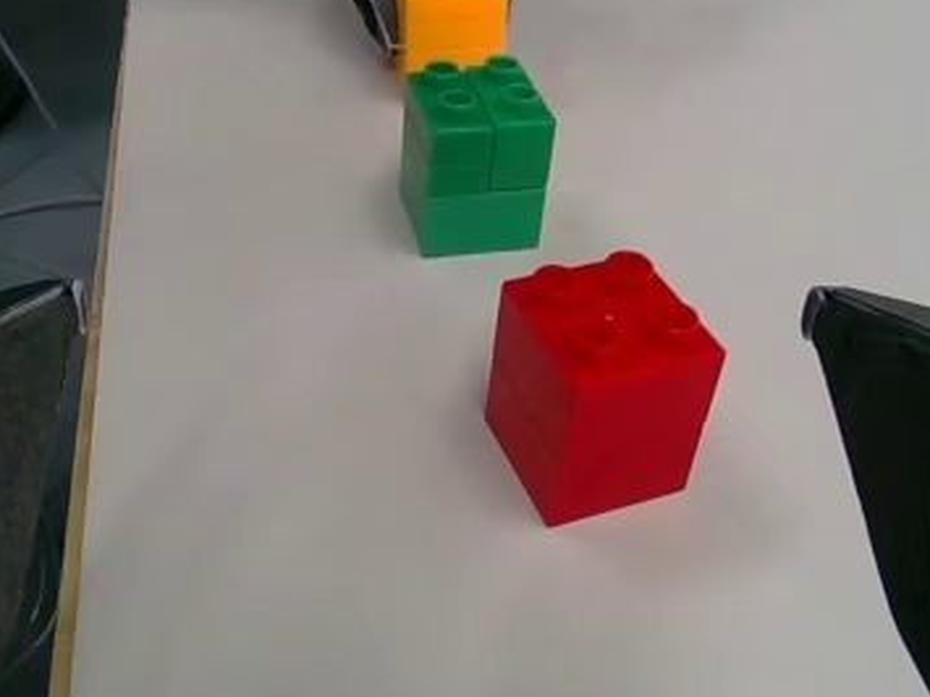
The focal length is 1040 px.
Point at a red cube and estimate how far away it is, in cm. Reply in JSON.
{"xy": [609, 365], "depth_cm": 17.6}
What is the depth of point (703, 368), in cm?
18.0
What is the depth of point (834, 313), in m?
0.097
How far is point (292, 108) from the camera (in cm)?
31.3
